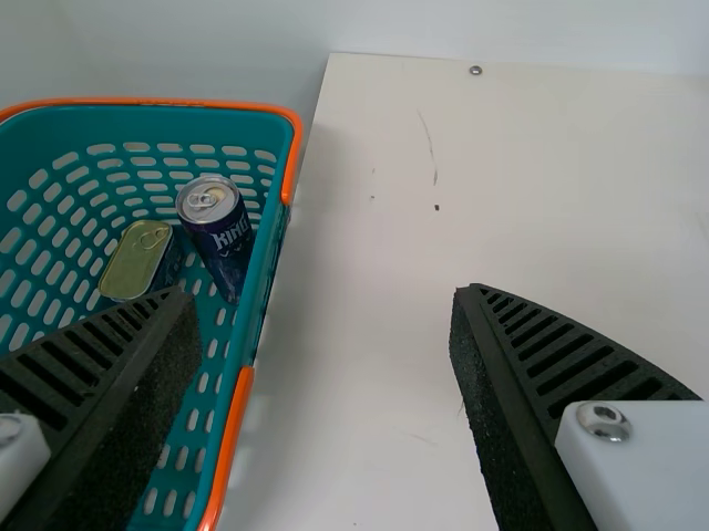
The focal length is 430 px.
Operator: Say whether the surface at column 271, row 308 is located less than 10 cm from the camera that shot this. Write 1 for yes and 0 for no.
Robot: 0
